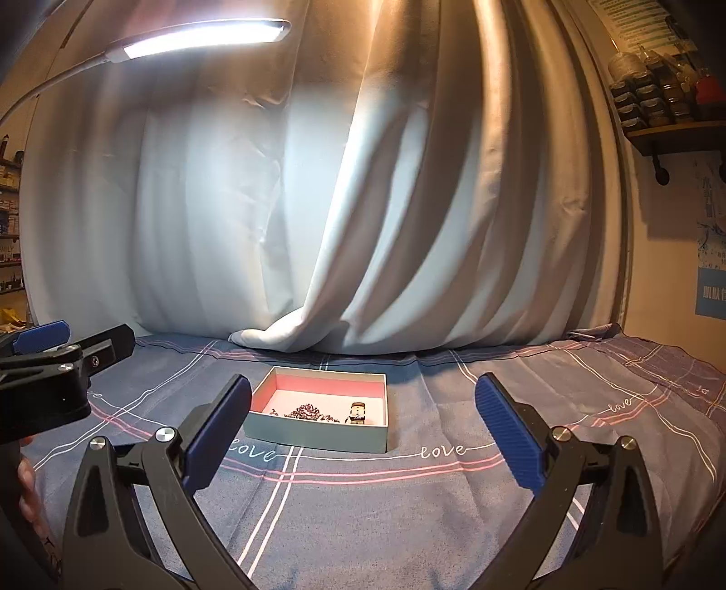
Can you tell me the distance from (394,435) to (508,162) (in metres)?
0.558

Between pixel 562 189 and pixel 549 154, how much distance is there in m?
0.097

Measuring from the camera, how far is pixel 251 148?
1.721ft

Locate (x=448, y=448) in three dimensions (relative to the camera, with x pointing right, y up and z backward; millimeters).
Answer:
(116, -208, -323)

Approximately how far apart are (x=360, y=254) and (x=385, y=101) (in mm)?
274

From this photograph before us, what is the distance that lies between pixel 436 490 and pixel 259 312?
56.0cm

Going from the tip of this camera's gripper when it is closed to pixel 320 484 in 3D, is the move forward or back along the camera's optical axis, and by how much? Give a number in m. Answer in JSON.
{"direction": "forward", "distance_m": 0.137}

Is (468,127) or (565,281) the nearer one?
(468,127)

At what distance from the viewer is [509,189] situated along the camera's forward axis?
509 mm

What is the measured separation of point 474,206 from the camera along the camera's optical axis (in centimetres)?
49.6

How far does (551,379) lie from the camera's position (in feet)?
1.547

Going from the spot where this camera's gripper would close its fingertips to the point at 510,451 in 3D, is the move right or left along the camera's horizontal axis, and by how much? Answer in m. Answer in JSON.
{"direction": "right", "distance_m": 0.052}

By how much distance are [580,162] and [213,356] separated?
1103 mm

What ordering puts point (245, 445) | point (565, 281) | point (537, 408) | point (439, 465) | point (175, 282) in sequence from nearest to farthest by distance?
point (439, 465), point (245, 445), point (537, 408), point (175, 282), point (565, 281)

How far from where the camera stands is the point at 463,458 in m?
0.300

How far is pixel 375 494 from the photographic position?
25.0cm

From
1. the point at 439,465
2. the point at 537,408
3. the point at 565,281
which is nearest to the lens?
the point at 439,465

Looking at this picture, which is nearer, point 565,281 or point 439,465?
point 439,465

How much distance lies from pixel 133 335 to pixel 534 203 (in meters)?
0.751

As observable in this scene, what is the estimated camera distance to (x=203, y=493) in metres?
0.209

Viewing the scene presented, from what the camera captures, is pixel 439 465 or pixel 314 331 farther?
pixel 314 331

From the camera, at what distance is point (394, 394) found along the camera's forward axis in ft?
1.581

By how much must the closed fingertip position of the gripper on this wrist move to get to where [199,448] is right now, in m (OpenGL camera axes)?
(-0.051, -0.011, 0.063)

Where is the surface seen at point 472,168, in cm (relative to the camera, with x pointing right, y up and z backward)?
(22.2, 25.4, -49.3)

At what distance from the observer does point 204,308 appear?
0.637 m

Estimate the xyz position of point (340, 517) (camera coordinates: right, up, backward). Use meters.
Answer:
(-0.022, -0.225, -0.215)

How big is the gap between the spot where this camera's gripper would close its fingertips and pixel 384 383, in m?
0.329
